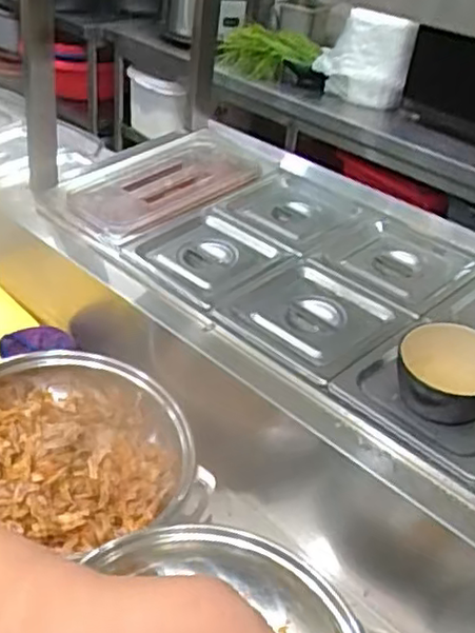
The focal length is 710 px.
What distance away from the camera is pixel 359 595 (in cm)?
74.8

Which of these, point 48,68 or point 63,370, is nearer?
point 63,370

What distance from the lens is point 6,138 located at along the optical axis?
154.0 cm

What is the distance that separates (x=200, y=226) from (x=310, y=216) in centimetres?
17.3

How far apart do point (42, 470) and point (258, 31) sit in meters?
2.090

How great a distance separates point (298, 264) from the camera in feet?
3.055

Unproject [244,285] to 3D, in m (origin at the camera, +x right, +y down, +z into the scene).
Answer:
(0.008, -0.037, 0.902)

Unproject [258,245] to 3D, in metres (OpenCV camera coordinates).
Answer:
(0.028, -0.095, 0.990)

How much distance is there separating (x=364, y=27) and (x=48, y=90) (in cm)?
144.3

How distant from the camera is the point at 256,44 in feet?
8.159

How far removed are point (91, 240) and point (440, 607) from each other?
2.076ft

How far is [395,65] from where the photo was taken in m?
2.259

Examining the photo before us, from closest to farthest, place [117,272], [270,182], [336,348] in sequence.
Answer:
[336,348], [117,272], [270,182]

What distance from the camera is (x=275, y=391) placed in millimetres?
788

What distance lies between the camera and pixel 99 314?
3.411 feet

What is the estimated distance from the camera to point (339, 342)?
2.714 feet

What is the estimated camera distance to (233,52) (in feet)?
8.147

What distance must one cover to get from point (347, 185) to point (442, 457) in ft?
1.856

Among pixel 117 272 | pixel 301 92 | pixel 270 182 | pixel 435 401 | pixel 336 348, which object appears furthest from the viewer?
pixel 301 92

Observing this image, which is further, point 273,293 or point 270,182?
point 270,182

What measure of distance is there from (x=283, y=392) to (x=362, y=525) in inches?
7.84

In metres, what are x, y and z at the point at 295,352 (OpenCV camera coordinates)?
(0.064, 0.041, 0.801)

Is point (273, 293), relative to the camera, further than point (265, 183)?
No
